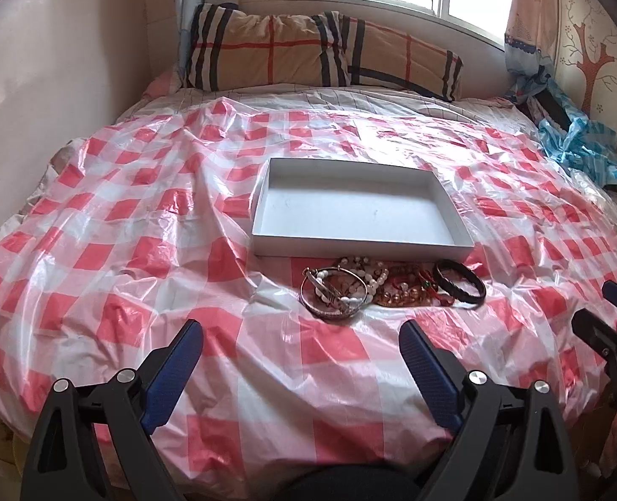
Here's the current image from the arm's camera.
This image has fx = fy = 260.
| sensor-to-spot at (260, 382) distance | 184 mm |
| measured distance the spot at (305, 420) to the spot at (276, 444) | 31 mm |
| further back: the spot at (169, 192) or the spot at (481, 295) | the spot at (169, 192) |
